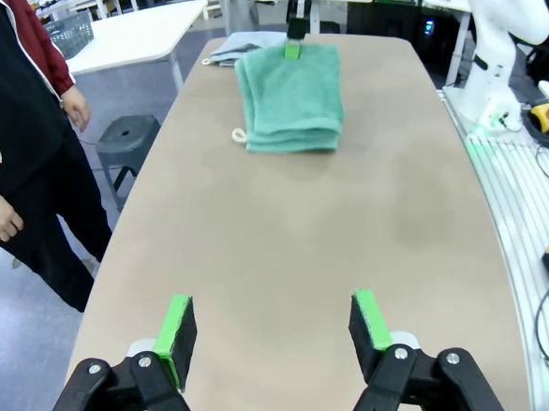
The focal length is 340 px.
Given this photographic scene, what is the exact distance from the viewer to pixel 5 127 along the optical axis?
54.0cm

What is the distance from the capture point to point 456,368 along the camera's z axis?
0.09 metres

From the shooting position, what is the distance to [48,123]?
0.66m

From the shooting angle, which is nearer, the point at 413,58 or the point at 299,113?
the point at 299,113

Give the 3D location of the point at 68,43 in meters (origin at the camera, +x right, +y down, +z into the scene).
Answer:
(-0.773, -0.618, 1.018)

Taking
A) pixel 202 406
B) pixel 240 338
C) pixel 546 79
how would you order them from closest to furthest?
pixel 202 406
pixel 240 338
pixel 546 79

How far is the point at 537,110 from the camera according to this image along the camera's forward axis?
788 millimetres

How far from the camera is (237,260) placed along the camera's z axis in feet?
1.49

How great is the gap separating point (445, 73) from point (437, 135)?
7.343 ft

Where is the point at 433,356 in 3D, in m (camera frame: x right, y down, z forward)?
(0.190, 0.178, 0.347)

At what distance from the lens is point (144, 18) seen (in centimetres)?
121.4

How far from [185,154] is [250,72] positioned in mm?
190

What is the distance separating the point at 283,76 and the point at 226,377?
17.91 inches

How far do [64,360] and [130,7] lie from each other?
3794 millimetres

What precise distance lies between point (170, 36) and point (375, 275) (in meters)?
1.01

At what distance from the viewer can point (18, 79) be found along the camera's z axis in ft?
1.79

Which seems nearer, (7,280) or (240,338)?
(240,338)

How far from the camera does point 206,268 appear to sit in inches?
17.73

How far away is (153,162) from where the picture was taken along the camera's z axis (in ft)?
1.95

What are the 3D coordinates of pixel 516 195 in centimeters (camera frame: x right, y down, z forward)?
(57.6, -2.8, 66.7)

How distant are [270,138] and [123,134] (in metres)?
1.14

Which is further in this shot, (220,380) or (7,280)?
(7,280)

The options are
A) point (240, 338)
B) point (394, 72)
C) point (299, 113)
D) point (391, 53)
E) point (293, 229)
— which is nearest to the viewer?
point (240, 338)
